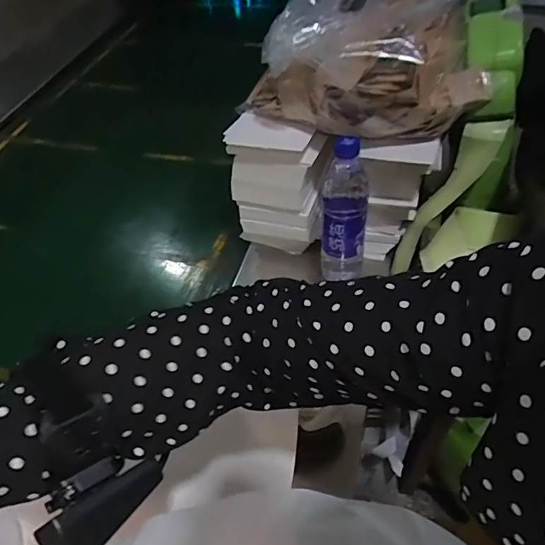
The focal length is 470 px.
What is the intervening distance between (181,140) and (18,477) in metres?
1.381

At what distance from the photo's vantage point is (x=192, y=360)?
27.6 cm

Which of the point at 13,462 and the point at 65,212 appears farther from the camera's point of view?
the point at 65,212

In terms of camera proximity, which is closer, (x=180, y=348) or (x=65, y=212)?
(x=180, y=348)

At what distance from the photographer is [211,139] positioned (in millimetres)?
1497

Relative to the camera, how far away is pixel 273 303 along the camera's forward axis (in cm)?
30.6

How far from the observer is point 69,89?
56.13 inches

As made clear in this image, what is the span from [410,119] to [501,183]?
21.7 centimetres

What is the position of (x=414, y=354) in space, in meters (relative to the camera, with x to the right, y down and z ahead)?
(0.071, 0.041, 0.236)

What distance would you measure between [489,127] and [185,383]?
0.592 meters

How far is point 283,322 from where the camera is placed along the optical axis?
0.947 feet

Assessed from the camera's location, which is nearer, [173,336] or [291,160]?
[173,336]

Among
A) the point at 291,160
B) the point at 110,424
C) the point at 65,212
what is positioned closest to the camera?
the point at 110,424

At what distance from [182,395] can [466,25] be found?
676mm

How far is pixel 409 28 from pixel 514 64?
162 millimetres

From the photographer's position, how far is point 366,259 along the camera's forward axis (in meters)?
0.782

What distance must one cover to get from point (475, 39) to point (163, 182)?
0.682m

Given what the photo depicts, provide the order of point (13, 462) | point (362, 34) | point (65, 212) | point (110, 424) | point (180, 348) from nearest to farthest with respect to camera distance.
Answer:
1. point (13, 462)
2. point (110, 424)
3. point (180, 348)
4. point (362, 34)
5. point (65, 212)

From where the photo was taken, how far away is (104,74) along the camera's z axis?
1.413 metres

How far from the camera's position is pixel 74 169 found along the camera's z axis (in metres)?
1.087

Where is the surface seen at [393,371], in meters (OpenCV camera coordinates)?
(0.062, 0.052, 0.243)

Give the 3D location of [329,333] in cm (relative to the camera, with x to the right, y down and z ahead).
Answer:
(3.2, 3.5, 26.4)

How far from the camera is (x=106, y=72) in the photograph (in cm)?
141.0
